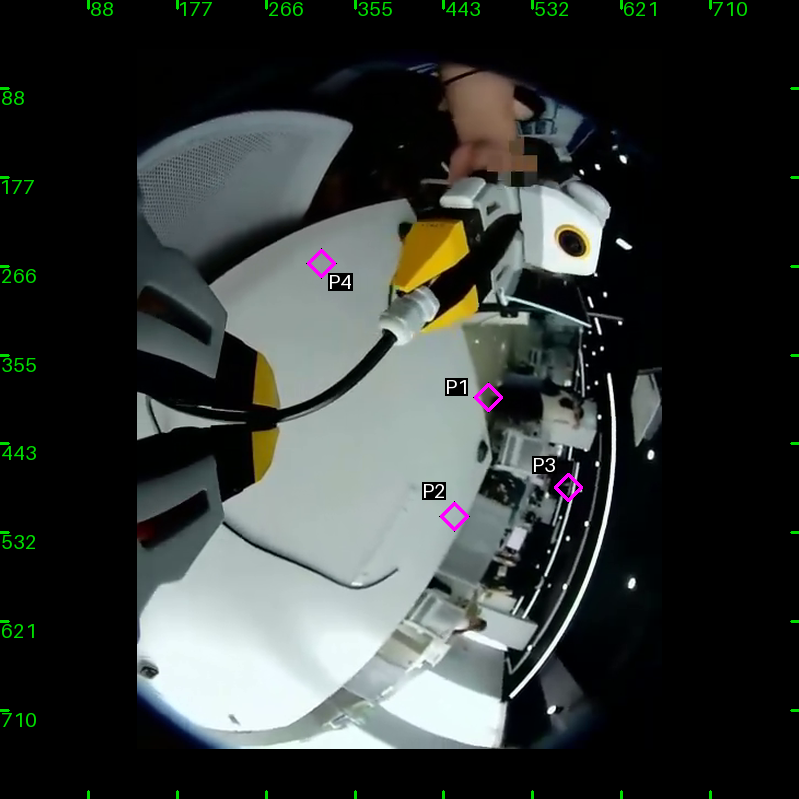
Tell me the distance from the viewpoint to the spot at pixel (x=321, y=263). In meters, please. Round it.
The depth is 0.3 m.
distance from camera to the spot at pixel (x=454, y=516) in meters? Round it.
Around 0.9 m.
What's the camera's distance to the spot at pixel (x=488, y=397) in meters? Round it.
Maybe 3.2 m.
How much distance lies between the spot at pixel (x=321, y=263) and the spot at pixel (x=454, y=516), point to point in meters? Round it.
I get 1.0 m.
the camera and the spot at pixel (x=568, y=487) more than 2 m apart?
yes
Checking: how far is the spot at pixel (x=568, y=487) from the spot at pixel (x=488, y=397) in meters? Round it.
Best guess: 1.9 m.
